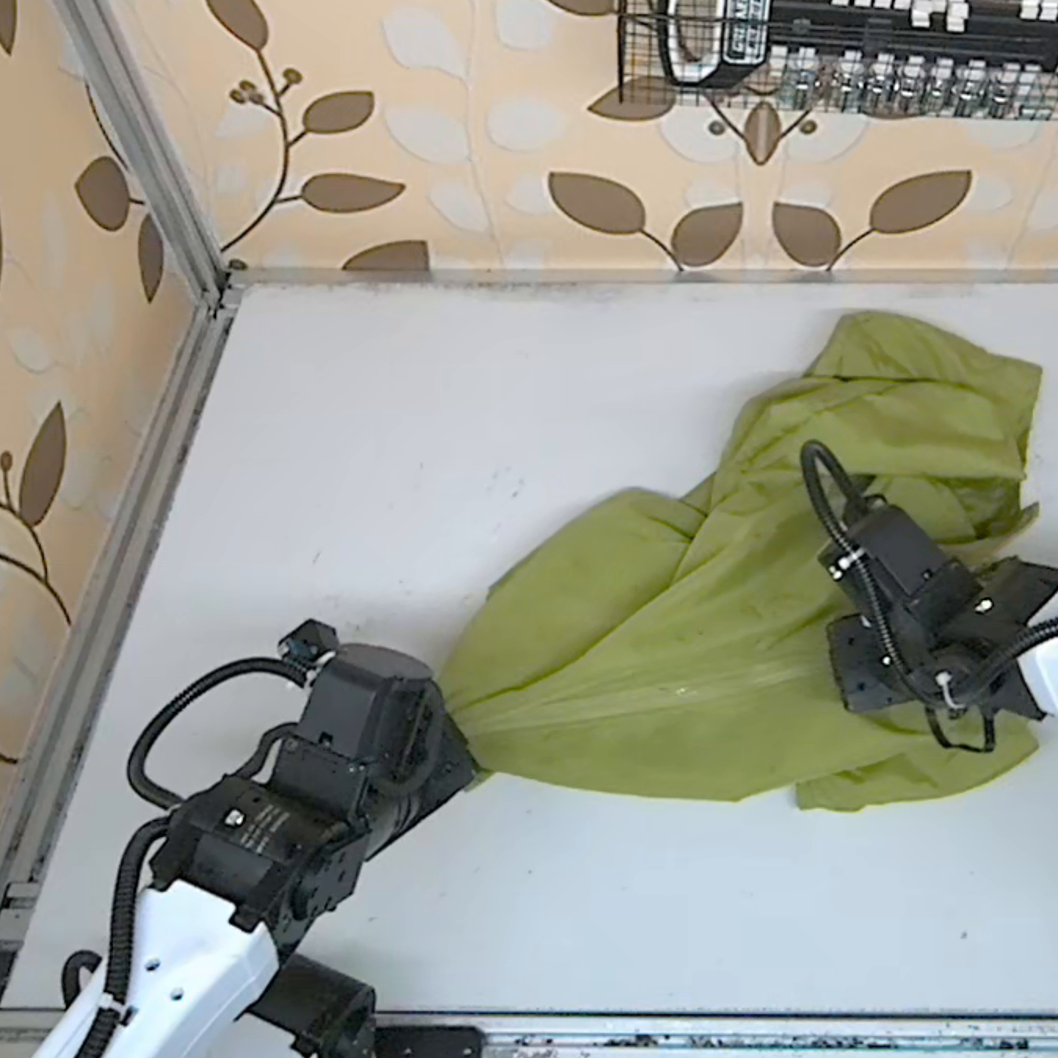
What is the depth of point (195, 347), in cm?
123.7
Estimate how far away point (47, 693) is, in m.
0.988
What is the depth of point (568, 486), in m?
1.058
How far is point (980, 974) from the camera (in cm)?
81.4
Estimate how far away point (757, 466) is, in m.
0.993
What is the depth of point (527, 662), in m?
0.861
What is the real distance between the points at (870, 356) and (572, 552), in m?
0.345
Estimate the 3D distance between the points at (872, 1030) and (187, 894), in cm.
48.0
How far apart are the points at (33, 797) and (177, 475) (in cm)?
29.8
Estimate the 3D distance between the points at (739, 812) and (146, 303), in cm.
77.7
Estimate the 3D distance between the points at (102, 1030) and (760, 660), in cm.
52.7
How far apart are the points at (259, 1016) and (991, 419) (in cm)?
71.8
